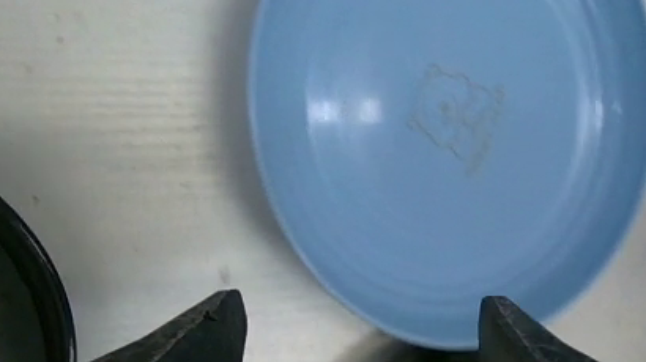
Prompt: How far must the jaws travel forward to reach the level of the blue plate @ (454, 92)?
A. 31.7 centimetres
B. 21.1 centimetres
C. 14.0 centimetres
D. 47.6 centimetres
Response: C

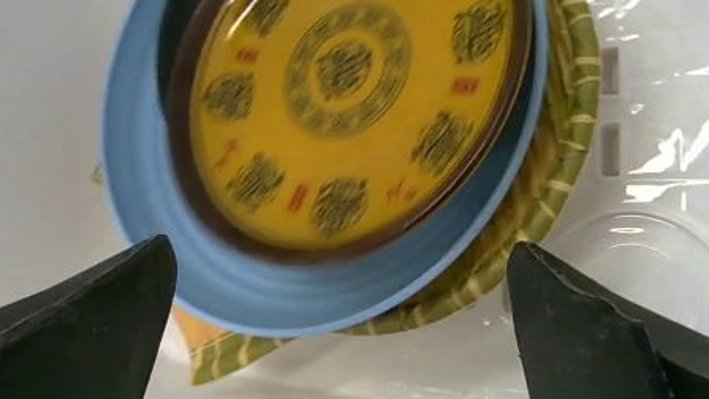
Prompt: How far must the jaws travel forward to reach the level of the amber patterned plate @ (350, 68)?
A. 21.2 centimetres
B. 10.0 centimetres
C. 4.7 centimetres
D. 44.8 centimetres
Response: B

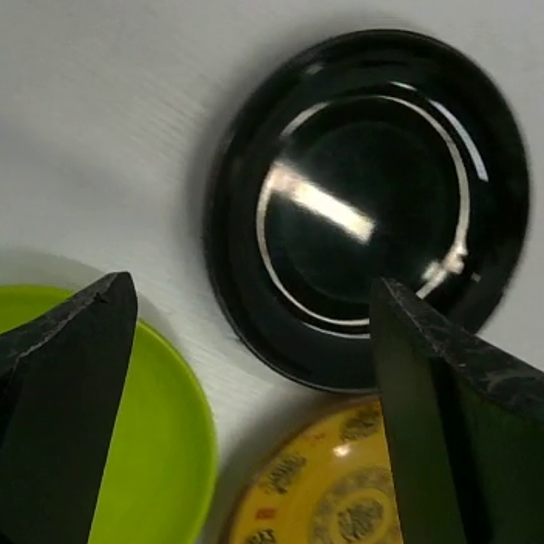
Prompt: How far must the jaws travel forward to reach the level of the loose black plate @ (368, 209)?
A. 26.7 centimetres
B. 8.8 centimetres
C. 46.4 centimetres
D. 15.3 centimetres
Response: B

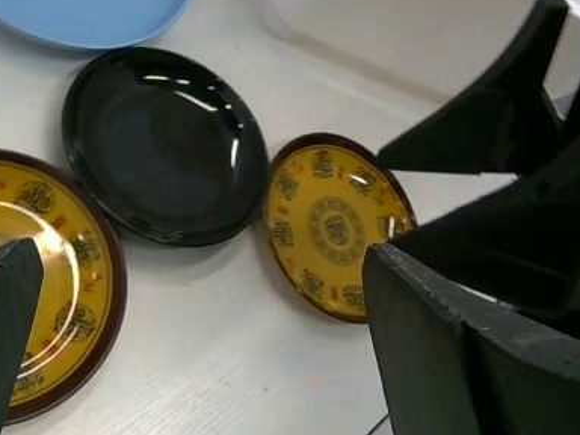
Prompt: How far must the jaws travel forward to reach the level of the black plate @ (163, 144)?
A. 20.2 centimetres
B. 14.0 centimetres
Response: A

